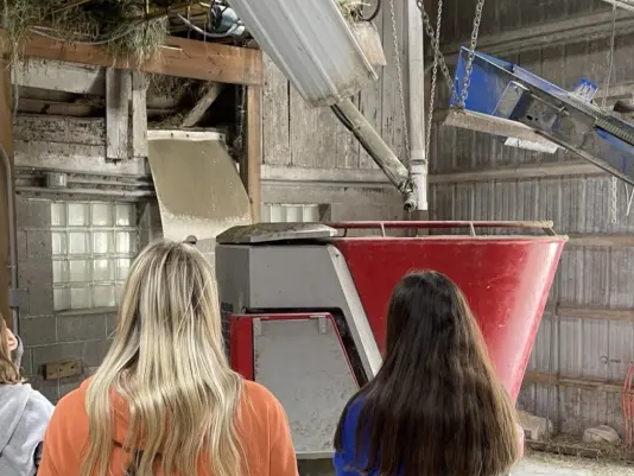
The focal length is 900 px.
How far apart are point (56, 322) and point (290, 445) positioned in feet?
17.0

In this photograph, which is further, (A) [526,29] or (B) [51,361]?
(A) [526,29]

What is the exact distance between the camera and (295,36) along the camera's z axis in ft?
15.8

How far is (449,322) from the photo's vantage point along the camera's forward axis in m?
2.09

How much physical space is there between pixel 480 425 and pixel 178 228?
5.15 metres

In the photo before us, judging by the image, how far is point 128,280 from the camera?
165 cm

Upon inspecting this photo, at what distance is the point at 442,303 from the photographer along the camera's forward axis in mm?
2103

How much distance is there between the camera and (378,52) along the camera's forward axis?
18.4 ft

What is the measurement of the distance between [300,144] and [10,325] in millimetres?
3248

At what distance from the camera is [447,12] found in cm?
902

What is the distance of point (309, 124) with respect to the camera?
8278mm

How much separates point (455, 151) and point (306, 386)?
16.3 ft

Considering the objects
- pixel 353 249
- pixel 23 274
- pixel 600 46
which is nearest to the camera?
pixel 353 249

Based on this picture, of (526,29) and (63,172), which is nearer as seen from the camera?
(63,172)

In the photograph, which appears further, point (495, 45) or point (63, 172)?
point (495, 45)

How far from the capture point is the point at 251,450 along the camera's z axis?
5.21ft

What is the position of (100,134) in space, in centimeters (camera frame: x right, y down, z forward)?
(-165, -78, 686)

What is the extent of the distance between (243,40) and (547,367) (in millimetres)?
4032

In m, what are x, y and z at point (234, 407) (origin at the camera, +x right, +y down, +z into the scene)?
(-0.15, 0.30, 1.58)

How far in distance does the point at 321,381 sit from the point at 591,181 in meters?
4.47

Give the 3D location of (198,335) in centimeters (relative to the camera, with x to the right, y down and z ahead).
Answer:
(-21, 18, 160)

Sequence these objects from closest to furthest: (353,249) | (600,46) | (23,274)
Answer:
(353,249) < (23,274) < (600,46)

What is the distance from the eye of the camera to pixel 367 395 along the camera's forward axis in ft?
6.93
